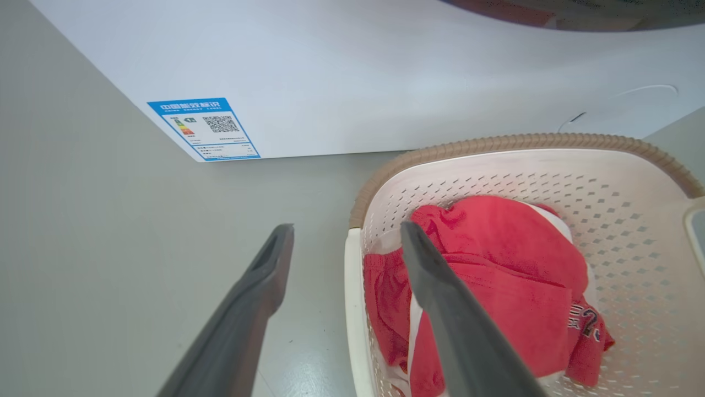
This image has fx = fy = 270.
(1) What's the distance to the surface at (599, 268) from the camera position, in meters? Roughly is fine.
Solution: Roughly 0.31 m from the viewpoint.
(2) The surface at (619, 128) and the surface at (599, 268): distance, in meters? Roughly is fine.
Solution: About 0.20 m apart.
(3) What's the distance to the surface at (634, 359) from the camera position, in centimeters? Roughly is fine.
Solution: Roughly 26 cm.
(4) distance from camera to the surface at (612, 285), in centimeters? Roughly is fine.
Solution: Approximately 30 cm.
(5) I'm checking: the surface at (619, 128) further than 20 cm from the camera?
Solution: yes
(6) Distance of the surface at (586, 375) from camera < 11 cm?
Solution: no
